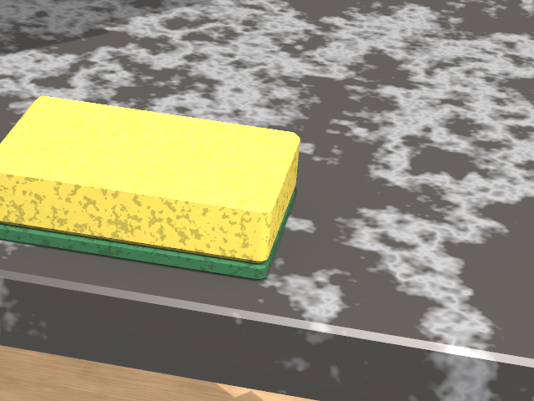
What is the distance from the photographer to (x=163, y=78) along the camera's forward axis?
0.713 metres

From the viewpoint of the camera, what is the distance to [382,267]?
57.6cm

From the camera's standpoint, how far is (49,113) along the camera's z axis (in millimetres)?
602

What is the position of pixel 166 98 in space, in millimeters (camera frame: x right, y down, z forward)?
(-43, -43, 694)

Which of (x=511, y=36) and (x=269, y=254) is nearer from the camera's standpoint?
(x=269, y=254)

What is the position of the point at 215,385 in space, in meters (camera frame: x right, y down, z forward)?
(-0.058, 0.210, 1.858)

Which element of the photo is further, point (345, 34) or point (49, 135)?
point (345, 34)

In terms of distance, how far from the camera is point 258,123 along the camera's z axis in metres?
0.679

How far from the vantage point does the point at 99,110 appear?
23.90 inches

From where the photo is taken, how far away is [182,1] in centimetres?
80.3

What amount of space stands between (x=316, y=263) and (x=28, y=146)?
0.109 metres

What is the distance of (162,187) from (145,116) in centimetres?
5.9

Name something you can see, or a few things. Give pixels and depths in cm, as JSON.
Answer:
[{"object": "sponge", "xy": [147, 186], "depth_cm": 55.4}]

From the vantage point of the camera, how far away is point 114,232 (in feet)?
1.841

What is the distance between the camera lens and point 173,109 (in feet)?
2.247

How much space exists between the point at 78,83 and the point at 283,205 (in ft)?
0.514

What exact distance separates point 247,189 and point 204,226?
20 millimetres
